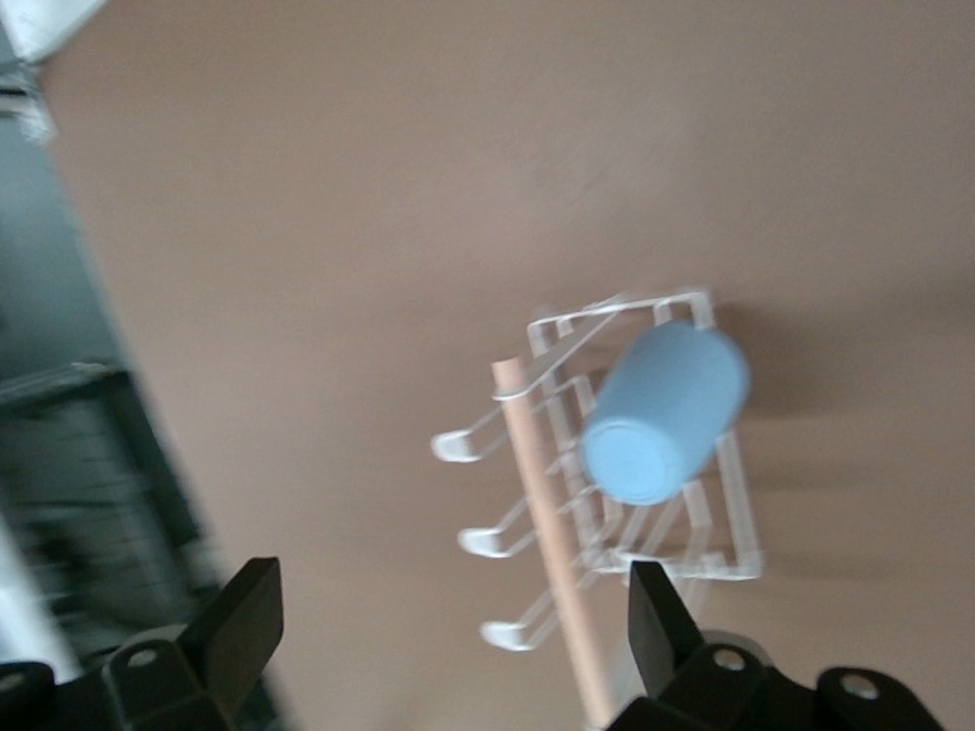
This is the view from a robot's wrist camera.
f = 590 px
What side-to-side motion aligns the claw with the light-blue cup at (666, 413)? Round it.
Right 9 centimetres
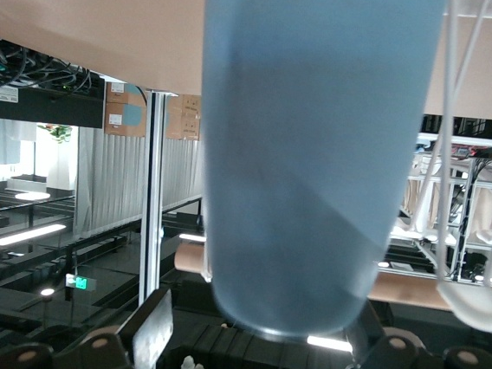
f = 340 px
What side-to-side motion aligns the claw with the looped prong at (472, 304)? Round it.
Right 8 centimetres
